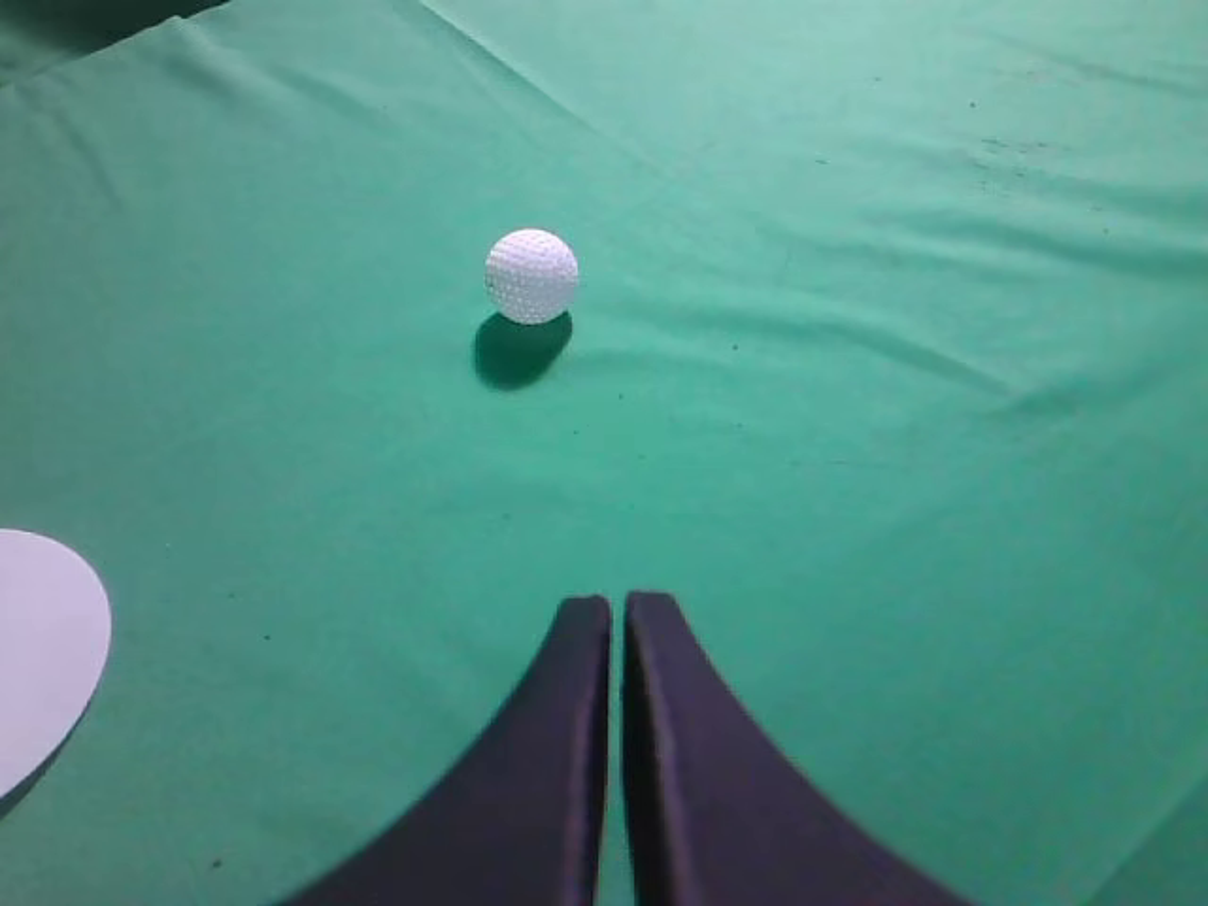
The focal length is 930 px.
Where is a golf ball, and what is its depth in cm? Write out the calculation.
Position in the image: (531, 263)
Edge pixels: (531, 229), (531, 323)
Size in pixels = 323 - 229 = 94 px
Actual size ~ 3.9 cm
Distance from the camera = focal length * actual size / size in pixels = 930 * 3.9 / 94 = 38.6 cm
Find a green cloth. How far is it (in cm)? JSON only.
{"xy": [871, 401], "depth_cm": 35.7}
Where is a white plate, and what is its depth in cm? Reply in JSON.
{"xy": [51, 595], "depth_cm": 33.3}
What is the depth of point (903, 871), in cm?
6.5
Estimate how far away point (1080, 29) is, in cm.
50.5
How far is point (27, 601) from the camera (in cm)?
33.2
